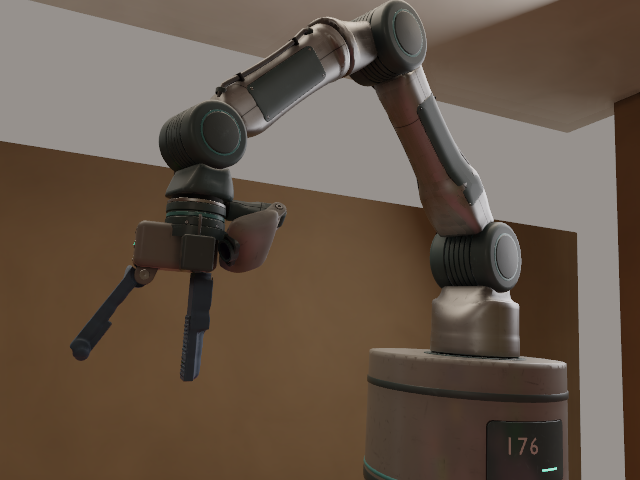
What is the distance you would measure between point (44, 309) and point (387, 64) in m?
1.604

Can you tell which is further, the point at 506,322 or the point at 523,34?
the point at 523,34

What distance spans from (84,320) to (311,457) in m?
1.042

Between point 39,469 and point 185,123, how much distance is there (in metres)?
1.744

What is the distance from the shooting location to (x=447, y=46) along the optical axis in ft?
7.078

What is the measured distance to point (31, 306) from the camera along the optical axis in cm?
184.0

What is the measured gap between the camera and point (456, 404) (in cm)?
78.2

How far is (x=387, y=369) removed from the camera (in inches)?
34.05

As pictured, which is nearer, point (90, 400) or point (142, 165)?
point (90, 400)

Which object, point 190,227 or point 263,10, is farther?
point 263,10

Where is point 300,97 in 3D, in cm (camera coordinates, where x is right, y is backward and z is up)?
(-2.5, -66.2, 18.0)

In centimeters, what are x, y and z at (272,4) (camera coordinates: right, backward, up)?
(-17.6, -194.5, 87.3)

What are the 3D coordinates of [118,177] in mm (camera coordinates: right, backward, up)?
(-769, -2002, 239)

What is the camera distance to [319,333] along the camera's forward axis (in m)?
2.223

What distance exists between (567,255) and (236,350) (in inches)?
72.18

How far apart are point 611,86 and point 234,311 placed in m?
1.977

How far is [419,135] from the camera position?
0.833 meters

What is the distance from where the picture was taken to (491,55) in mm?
2206

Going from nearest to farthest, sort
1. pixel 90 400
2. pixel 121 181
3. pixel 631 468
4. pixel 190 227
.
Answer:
1. pixel 190 227
2. pixel 90 400
3. pixel 121 181
4. pixel 631 468

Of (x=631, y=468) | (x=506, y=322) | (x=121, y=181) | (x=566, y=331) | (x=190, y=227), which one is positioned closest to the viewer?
(x=190, y=227)

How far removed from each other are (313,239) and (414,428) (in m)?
1.500

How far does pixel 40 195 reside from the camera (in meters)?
1.895

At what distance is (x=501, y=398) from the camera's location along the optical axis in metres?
0.774
